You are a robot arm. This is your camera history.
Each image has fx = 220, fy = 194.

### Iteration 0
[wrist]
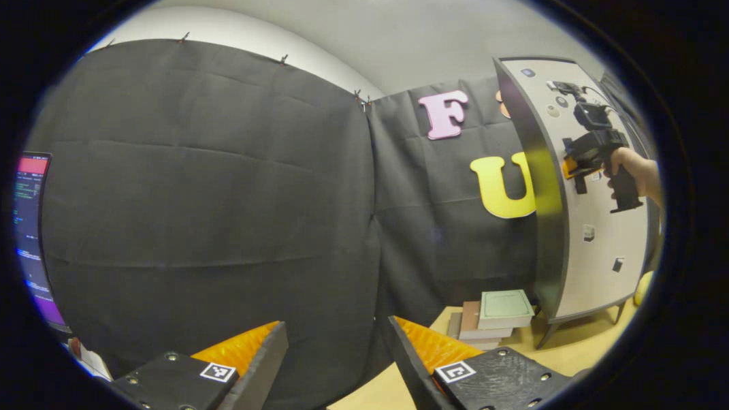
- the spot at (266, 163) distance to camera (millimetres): 746
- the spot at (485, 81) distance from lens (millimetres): 1007

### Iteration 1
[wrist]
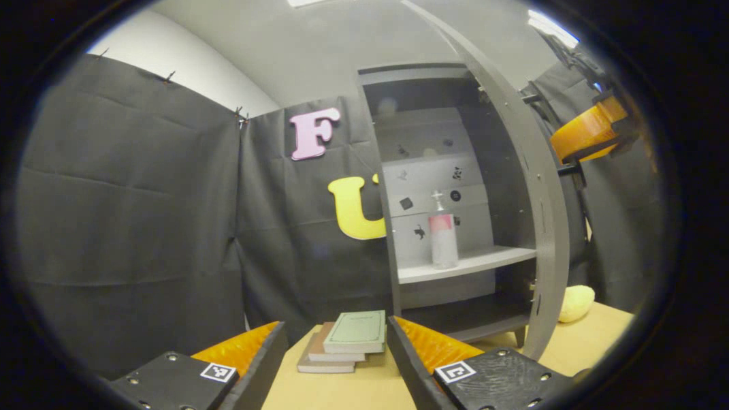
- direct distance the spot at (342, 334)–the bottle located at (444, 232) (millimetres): 482
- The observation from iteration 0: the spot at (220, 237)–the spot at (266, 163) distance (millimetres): 356
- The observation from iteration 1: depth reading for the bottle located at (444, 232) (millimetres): 502

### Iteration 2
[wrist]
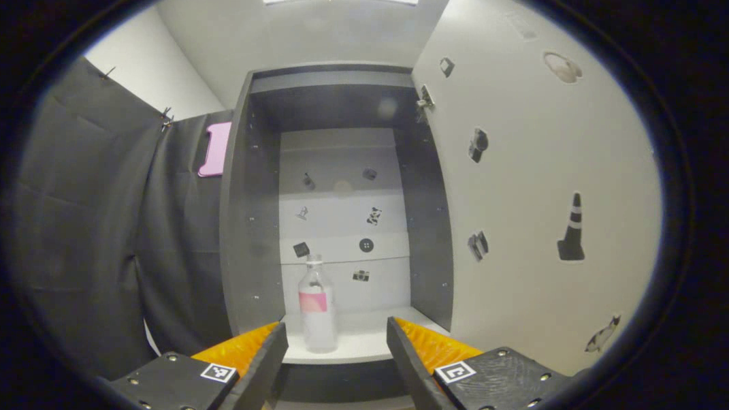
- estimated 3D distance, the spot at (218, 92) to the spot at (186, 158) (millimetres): 2174
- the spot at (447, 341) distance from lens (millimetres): 99

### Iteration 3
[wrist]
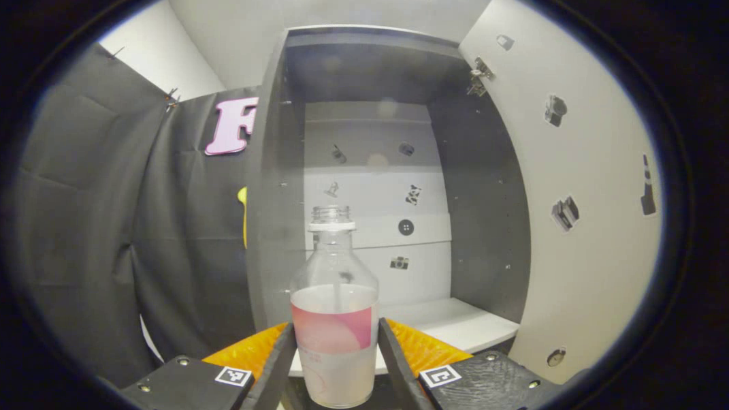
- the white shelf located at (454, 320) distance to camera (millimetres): 342
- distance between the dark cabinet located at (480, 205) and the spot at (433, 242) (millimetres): 183
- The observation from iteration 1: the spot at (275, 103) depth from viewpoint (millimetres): 2734

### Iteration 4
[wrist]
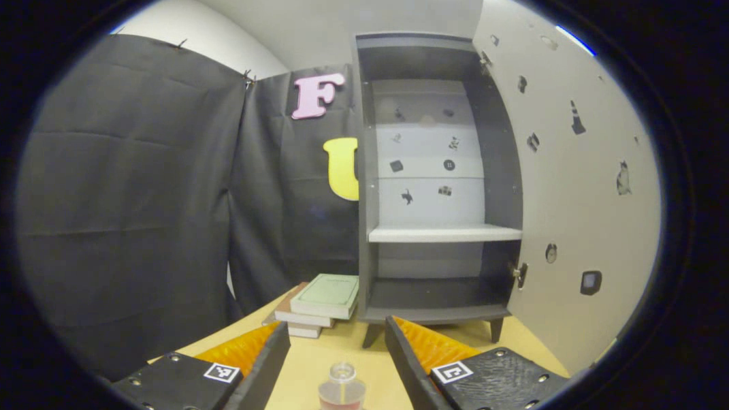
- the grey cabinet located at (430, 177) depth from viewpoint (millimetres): 730

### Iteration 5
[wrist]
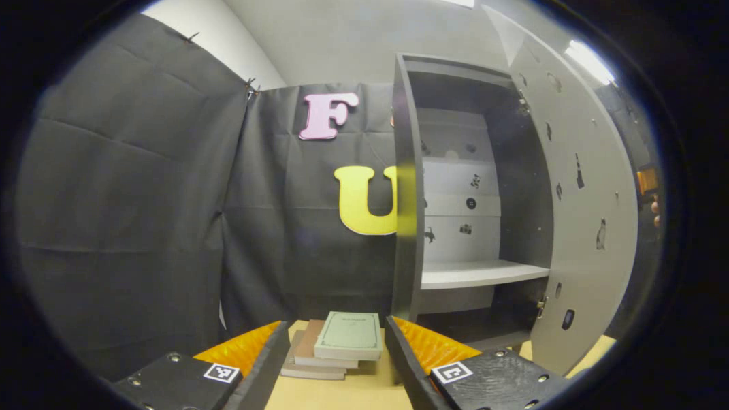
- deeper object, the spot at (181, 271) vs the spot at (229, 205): spot at (229, 205)
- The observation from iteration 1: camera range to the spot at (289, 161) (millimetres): 1135
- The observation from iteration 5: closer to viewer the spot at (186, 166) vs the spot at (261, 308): spot at (186, 166)
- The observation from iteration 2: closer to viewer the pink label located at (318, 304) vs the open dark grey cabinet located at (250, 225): pink label
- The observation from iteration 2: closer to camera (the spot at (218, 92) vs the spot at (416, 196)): spot at (416, 196)
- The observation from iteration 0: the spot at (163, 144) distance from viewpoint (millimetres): 426
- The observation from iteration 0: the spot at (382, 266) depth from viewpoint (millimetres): 1196
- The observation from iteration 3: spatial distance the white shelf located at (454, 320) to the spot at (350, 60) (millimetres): 652
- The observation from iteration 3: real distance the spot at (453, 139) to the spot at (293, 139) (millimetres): 388
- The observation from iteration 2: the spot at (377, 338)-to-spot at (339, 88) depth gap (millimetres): 63
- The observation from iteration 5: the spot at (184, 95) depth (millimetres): 599
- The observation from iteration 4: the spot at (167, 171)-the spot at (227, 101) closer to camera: spot at (167, 171)
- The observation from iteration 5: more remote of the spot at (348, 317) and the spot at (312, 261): spot at (312, 261)
